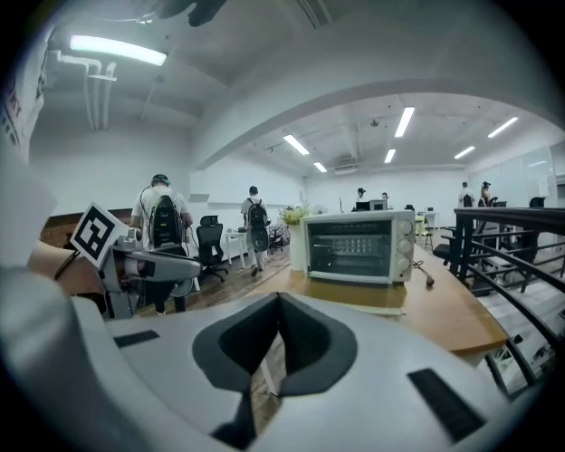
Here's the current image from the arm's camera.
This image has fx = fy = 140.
Of the surface at (186, 298) and the toaster oven at (357, 247), which is a longer way from the camera?

the surface at (186, 298)

For this photo, is the surface at (211, 201) or the surface at (311, 275) closer to the camera?

the surface at (311, 275)

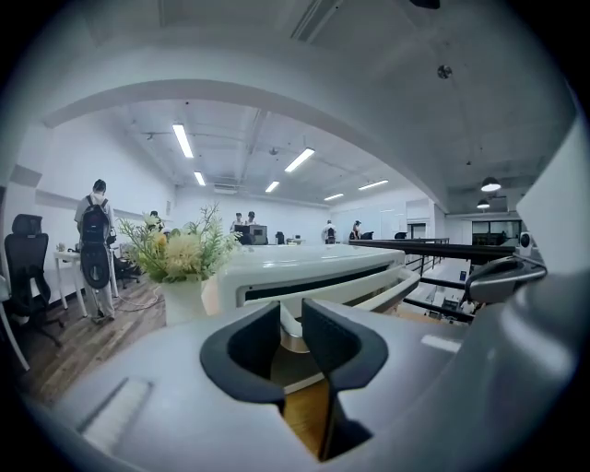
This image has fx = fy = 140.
Of the surface at (234, 239) and the surface at (256, 233), which is a longer way from the camera?

the surface at (256, 233)

For this photo, is the surface at (210, 114) or the surface at (313, 136) closer to the camera?

the surface at (210, 114)

